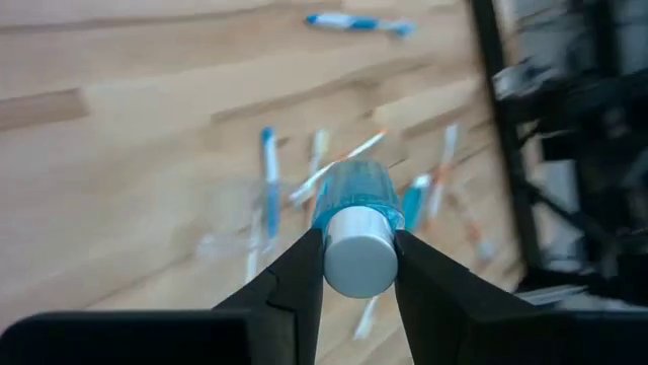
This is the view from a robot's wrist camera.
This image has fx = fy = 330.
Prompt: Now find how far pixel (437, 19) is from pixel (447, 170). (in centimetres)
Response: roughly 25.4 cm

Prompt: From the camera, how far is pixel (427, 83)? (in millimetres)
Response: 526 mm, roughly.

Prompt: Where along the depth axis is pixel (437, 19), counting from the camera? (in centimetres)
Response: Close to 54.7 cm.

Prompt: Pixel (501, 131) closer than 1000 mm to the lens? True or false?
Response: true

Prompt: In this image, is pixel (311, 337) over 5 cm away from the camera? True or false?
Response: true

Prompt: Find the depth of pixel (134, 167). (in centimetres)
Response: I'd estimate 28.1 cm.

